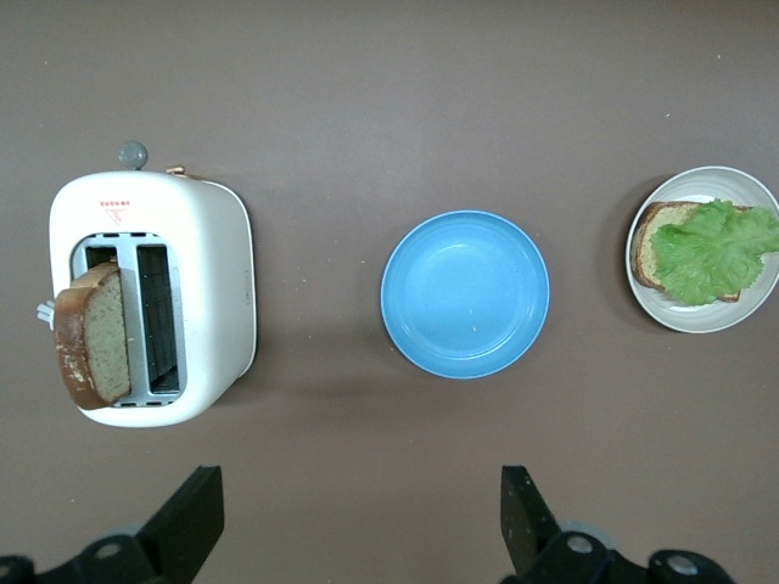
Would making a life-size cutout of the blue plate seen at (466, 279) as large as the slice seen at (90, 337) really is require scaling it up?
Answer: no
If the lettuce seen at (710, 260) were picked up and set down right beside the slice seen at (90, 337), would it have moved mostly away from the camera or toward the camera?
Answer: toward the camera
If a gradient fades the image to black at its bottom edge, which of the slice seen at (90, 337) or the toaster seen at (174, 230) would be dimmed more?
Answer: the slice
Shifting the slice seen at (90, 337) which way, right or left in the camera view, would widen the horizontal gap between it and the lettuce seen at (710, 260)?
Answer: left
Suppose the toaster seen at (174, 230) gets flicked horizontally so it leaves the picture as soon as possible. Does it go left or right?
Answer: left
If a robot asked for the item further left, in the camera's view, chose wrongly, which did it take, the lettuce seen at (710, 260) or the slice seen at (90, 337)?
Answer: the lettuce
